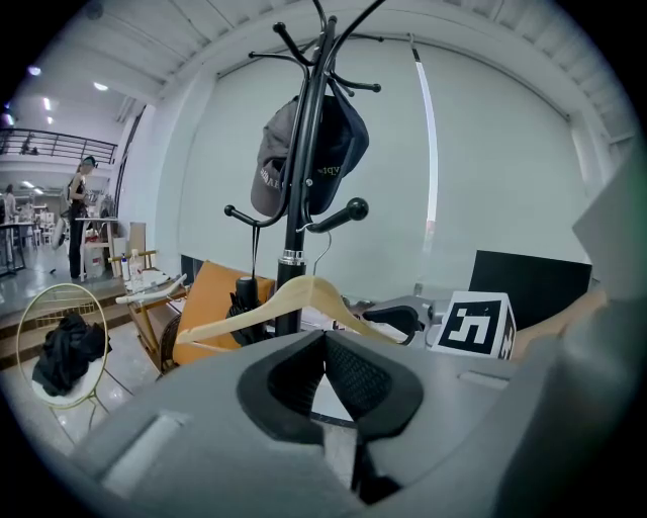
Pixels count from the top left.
Input: Quick one: depth of the spot at x=331, y=194?
Output: 23.7 cm
Input: What depth would a depth sensor at the camera report for the spot at x=427, y=245?
Output: 60.0 cm
Input: Depth of the spot at x=407, y=342 from the viewer?
Output: 16.7 cm
Input: How far away does the spot at x=394, y=375 sit from the point where this was shot?
Output: 5.2 cm
Input: Report the point-to-point distance between the spot at x=253, y=137 and the spot at x=407, y=342.
Output: 118.3 cm
Input: Estimate depth: the spot at x=221, y=310.
Output: 53.2 cm
Input: What's the depth of the spot at x=253, y=137 in this frame?
Output: 76.1 cm
Input: Is the spot at x=425, y=303 in excess of 10 cm from the lens?
Output: Yes
